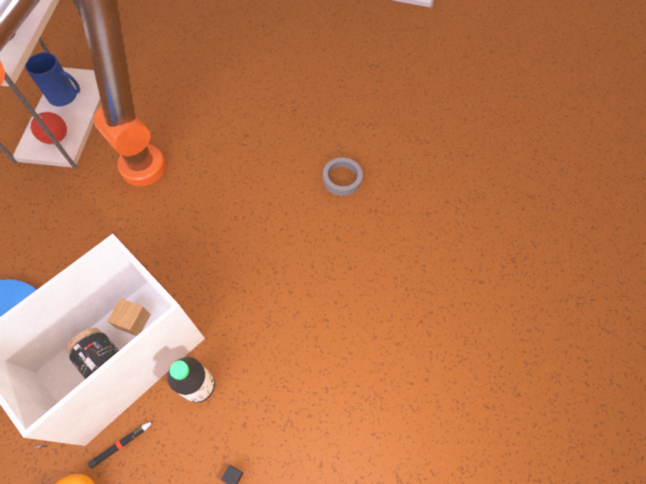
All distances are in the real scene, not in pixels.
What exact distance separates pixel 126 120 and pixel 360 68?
2.271 feet

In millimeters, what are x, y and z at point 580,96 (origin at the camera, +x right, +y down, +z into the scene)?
(740, -418, 1361)

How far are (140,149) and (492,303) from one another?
2.894 feet

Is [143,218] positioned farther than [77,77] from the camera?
No

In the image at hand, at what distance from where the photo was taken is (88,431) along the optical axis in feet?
2.93

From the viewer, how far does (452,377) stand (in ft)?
3.28

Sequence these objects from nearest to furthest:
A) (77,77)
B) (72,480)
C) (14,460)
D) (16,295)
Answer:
(72,480) < (14,460) < (16,295) < (77,77)

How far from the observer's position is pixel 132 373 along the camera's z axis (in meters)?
0.87

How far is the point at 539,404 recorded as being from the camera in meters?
0.98

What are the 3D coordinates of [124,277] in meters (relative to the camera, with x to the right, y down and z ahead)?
(-0.418, 0.074, 0.999)

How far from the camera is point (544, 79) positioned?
1.39 meters

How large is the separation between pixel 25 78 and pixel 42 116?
0.28m

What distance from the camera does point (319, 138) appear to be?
1.27 meters

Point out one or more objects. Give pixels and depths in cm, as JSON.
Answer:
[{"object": "mug", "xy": [52, 80], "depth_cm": 120.9}, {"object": "block", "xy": [232, 475], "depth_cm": 88.4}]

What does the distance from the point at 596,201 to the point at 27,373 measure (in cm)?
135.8

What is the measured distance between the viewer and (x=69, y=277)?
2.853 ft

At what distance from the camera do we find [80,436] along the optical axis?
0.88m
